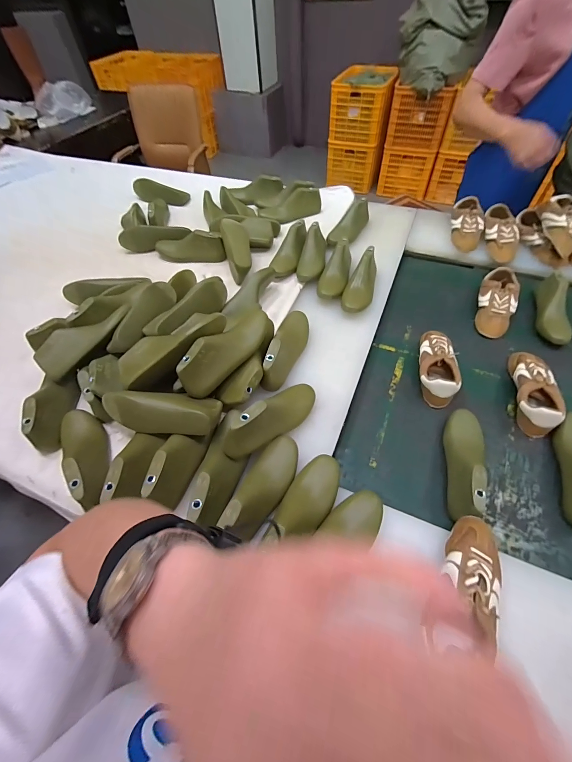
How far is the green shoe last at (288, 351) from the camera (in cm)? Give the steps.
Edge pixels: (304, 314), (264, 389)
Physical size parallel to the image plane ≈ 20.1 cm
Size in the image = √((304 - 264)² + (389 - 314)²) = 85 px
Focal length ≈ 310 px
Depth = focal length · physical size / size in the image = 310 · 20.1 / 85 = 73.3 cm
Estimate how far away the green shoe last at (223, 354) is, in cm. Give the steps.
Edge pixels: (182, 387), (264, 312)
Physical size parallel to the image plane ≈ 23.0 cm
Size in the image = √((264 - 182)² + (387 - 312)²) = 111 px
Depth = focal length · physical size / size in the image = 310 · 23.0 / 111 = 64.2 cm
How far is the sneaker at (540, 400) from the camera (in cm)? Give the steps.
Edge pixels: (526, 352), (540, 438)
Physical size parallel to the image plane ≈ 19.7 cm
Size in the image = √((540 - 526)² + (438 - 352)²) = 87 px
Depth = focal length · physical size / size in the image = 310 · 19.7 / 87 = 70.2 cm
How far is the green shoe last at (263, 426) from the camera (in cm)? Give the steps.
Edge pixels: (223, 446), (314, 392)
Physical size parallel to the image plane ≈ 21.1 cm
Size in the image = √((314 - 223)² + (446 - 392)²) = 106 px
Depth = focal length · physical size / size in the image = 310 · 21.1 / 106 = 61.7 cm
